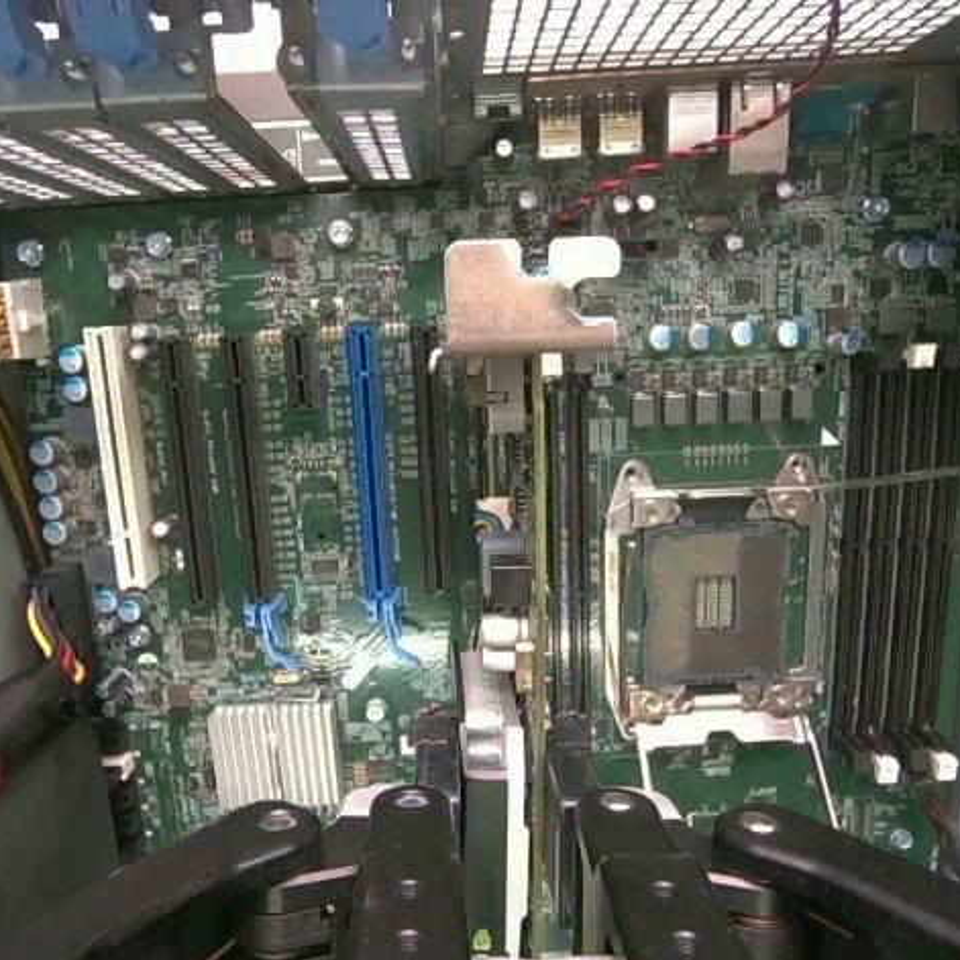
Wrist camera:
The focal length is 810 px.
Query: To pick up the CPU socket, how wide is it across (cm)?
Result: Around 7.6cm, I'd say.
